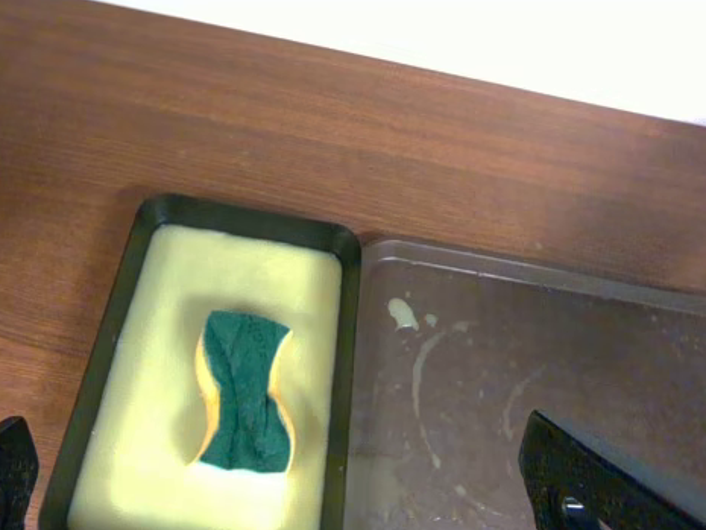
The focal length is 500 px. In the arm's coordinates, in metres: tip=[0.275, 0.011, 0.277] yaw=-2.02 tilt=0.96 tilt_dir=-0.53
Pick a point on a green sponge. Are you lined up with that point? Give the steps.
Green sponge: pixel (243, 389)
Spot straight below the gripper: (231, 509)
Offset right in the picture: about 0.003 m
Offset up in the picture: about 0.078 m
Picture right, in the arm's axes = (cos(yaw), sin(yaw)) = (cos(-2.02), sin(-2.02)) = (-0.434, -0.901)
Picture up, in the arm's axes = (-sin(yaw), cos(yaw)) = (0.901, -0.434)
Move = offset right * picture right + offset up * picture up = 0.003 * (-0.434, -0.901) + 0.078 * (0.901, -0.434) = (0.069, -0.037) m
Target = tip + move = (0.275, 0.011) + (0.069, -0.037) = (0.344, -0.026) m
Length of the move = sqrt(0.069^2 + (-0.037)^2) = 0.078 m
Lined up (within 0.02 m)? 0.078 >= 0.02, so no
